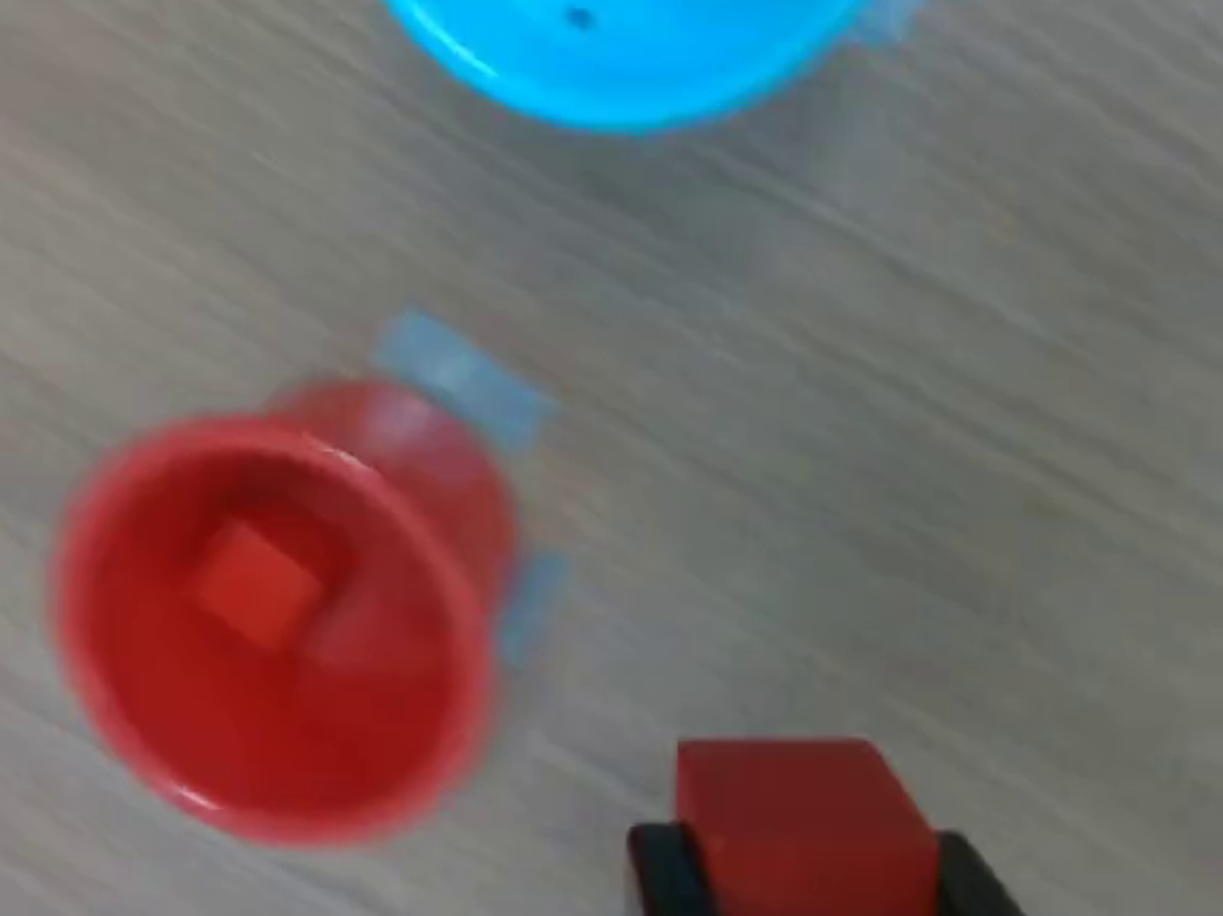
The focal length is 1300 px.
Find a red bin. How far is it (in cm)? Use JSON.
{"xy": [282, 580], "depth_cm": 31.6}
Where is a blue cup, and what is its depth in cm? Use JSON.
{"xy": [586, 35], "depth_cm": 28.8}
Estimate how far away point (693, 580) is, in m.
0.33
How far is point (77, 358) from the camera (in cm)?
34.3
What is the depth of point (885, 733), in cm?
33.1
